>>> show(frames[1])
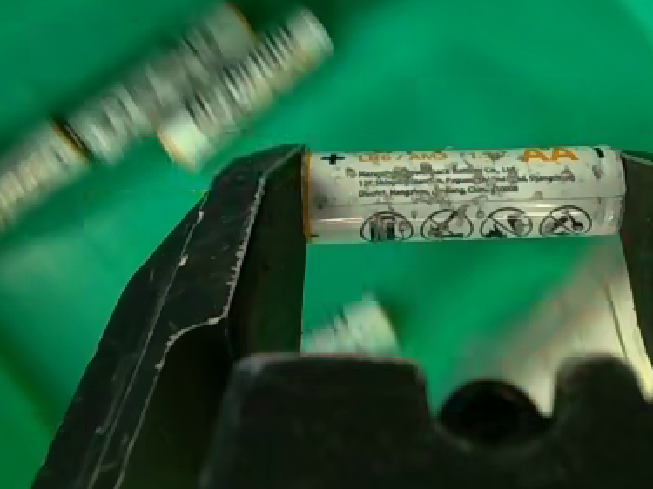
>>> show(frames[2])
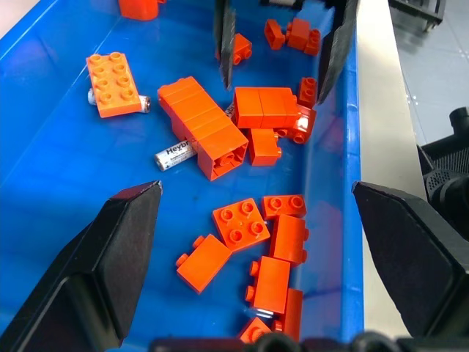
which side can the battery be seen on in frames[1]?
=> Right
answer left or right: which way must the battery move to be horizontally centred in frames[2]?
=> Right
